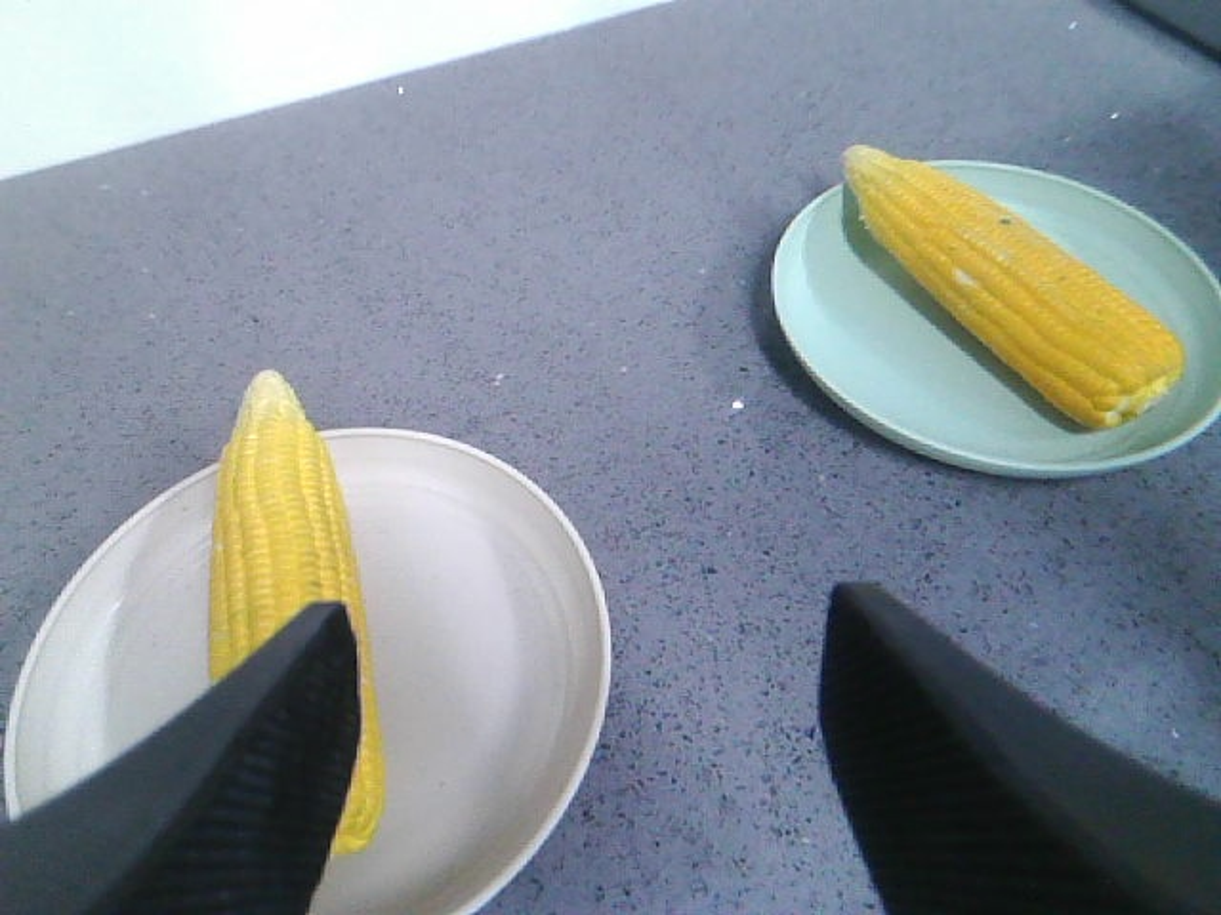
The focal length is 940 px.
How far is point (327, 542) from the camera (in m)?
0.33
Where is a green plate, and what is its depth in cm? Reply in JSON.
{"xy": [874, 342], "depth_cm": 41.7}
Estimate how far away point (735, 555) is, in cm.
35.8
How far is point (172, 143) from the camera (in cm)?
54.6
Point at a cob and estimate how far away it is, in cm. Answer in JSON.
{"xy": [1088, 347], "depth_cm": 37.5}
